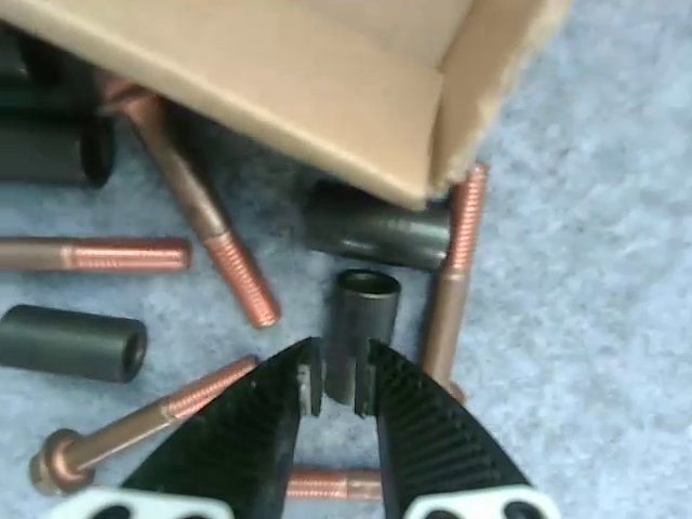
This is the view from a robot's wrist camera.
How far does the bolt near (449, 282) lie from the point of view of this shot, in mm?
129
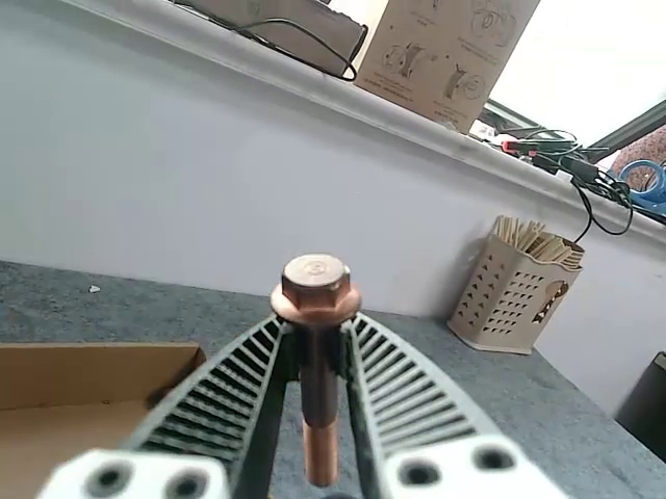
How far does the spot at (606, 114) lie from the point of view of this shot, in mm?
1290
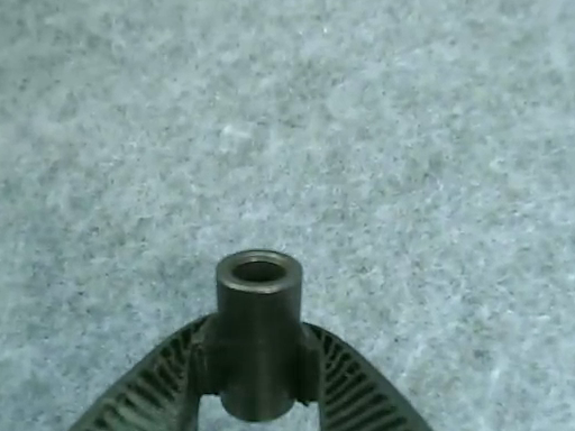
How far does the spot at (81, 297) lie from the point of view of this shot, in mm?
163
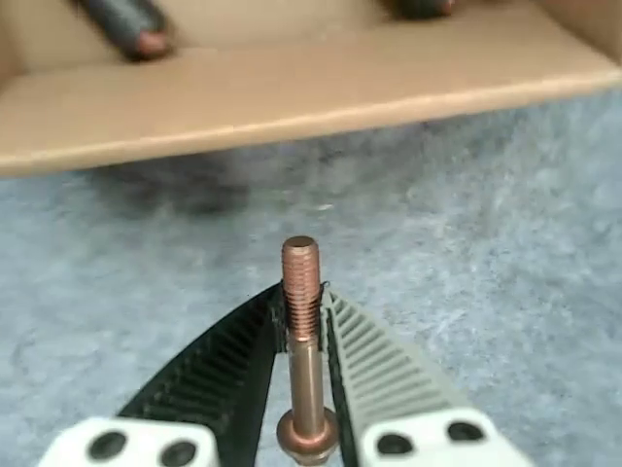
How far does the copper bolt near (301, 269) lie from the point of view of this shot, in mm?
117
